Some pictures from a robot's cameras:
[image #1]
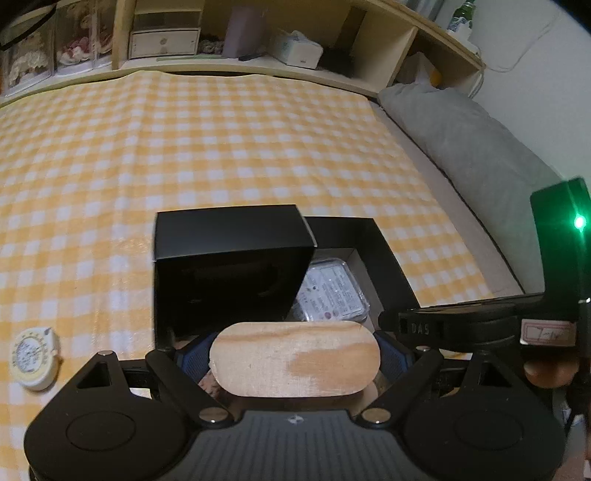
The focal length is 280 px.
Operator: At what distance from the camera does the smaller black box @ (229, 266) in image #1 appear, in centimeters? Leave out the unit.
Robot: 17.6
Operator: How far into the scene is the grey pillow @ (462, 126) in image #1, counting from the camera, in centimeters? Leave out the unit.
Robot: 51.1
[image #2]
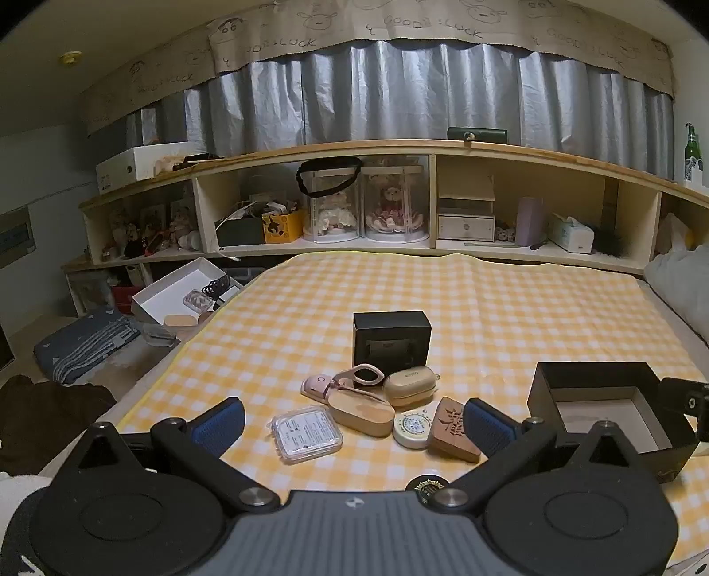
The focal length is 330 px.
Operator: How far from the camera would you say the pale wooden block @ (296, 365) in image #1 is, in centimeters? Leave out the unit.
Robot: 12.7
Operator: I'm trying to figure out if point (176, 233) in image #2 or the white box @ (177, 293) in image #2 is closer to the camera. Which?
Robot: white box @ (177, 293) in image #2
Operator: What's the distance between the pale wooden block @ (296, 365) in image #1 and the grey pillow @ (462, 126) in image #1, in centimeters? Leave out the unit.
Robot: 68.5
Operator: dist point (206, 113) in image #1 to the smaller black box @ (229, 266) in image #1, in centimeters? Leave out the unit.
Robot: 37.8
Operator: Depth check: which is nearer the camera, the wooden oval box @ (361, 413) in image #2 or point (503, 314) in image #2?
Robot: wooden oval box @ (361, 413) in image #2
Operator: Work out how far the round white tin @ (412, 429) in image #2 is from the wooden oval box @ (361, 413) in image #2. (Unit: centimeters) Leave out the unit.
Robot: 6.6
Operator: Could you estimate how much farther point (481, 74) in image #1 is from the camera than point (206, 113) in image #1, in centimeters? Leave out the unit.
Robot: 22.0
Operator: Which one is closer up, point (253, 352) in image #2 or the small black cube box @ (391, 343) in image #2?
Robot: small black cube box @ (391, 343) in image #2
